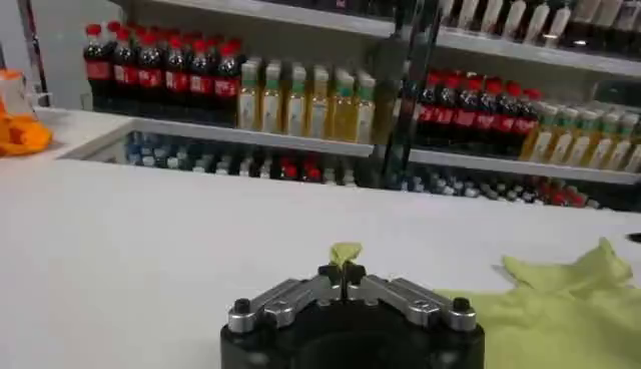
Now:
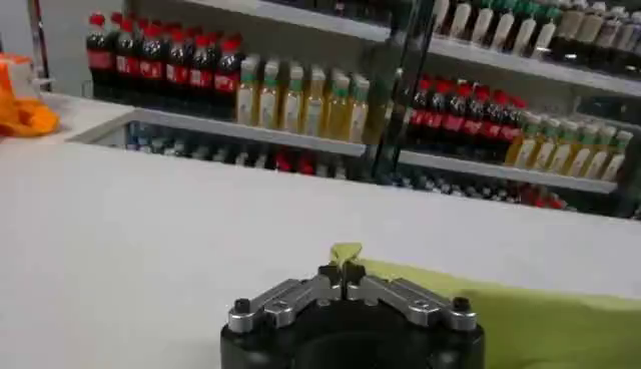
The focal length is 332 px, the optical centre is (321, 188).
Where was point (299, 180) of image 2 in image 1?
[302, 188]
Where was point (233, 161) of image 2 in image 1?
[238, 168]
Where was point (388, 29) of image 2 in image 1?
[392, 24]
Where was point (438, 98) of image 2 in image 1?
[447, 93]
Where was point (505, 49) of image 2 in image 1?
[517, 38]
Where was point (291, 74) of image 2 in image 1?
[294, 76]
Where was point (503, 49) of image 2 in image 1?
[514, 38]
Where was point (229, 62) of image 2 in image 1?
[229, 66]
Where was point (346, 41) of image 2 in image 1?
[349, 39]
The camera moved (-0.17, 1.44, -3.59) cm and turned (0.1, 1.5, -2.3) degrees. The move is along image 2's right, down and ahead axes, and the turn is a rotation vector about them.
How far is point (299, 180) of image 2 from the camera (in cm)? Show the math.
In image 1: (302, 188)
Lens distortion: small
Corrected for the turn = (302, 188) rotated by (-0.1, -1.5, 2.3) degrees = (293, 188)
Parallax in y = 188 − 180 = 8 px, too small to triangulate
Depth ≈ 55.5 cm
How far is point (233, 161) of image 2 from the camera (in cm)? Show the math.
In image 1: (238, 168)
Lens distortion: small
Corrected for the turn = (238, 168) rotated by (-0.1, -1.5, 2.3) degrees = (230, 165)
Parallax in y = 165 − 161 = 4 px, too small to triangulate
Depth ≈ 117.1 cm
